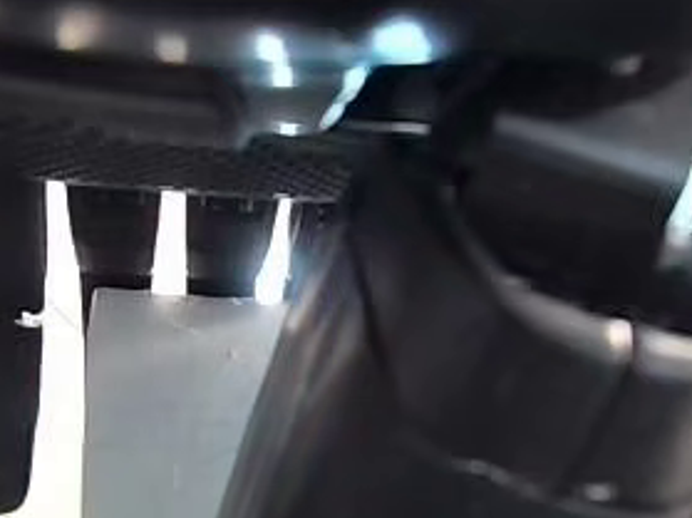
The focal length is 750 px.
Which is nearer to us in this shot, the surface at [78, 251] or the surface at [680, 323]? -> the surface at [680, 323]
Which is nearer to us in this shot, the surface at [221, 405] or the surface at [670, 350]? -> the surface at [670, 350]
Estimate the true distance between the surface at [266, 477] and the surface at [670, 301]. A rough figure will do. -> approx. 3 cm
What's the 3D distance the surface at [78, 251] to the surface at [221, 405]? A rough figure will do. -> approx. 4 cm
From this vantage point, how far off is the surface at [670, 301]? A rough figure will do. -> approx. 6 cm
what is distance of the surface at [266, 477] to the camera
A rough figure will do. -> approx. 6 cm
